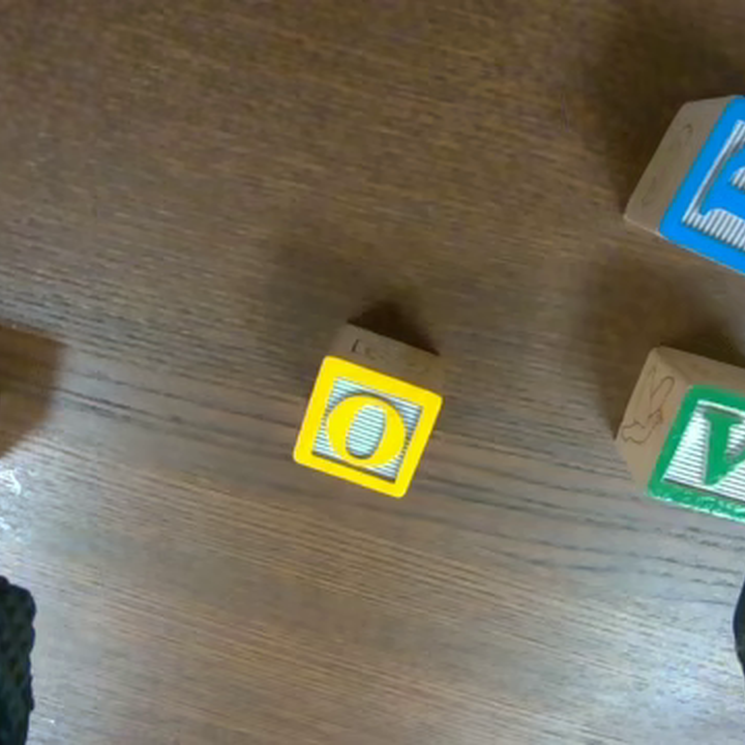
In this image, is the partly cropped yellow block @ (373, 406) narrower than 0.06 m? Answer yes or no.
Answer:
yes
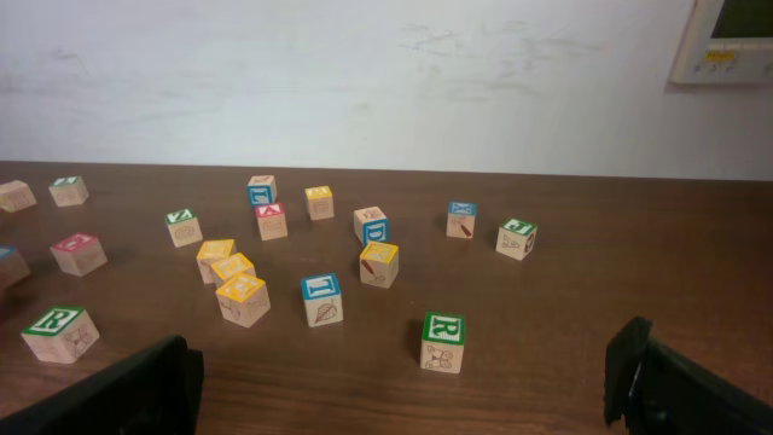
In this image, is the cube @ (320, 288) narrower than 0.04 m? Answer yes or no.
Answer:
yes
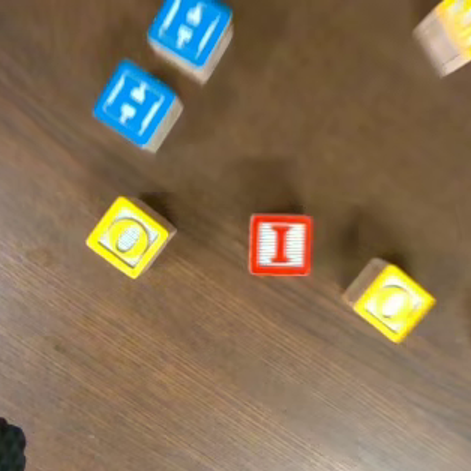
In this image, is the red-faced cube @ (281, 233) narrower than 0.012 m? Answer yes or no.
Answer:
no
